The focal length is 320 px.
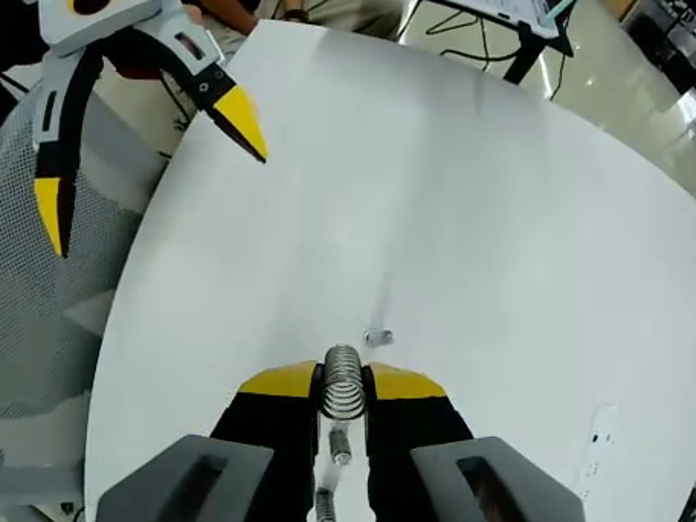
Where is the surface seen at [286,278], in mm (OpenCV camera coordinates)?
(-56, 16, 290)

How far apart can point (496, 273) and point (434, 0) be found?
0.983ft

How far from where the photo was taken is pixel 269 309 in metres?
0.28

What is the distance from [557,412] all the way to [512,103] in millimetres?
413

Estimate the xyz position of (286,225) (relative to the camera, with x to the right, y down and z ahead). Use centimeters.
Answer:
(-5.9, -3.4, 30.3)

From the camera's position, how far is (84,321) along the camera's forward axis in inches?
10.57

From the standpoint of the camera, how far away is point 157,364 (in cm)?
25.5

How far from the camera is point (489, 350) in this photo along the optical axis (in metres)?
0.29

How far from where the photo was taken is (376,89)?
357mm

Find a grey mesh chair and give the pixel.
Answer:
(19, 356)

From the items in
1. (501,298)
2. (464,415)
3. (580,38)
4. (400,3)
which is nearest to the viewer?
(464,415)

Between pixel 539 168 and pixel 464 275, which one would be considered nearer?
pixel 464 275

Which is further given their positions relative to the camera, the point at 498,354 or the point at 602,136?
the point at 602,136

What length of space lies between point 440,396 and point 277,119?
0.33 m

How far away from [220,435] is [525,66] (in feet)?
2.15

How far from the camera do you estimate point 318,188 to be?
0.32m

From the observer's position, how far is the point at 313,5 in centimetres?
59.2

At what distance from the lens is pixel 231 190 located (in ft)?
1.00
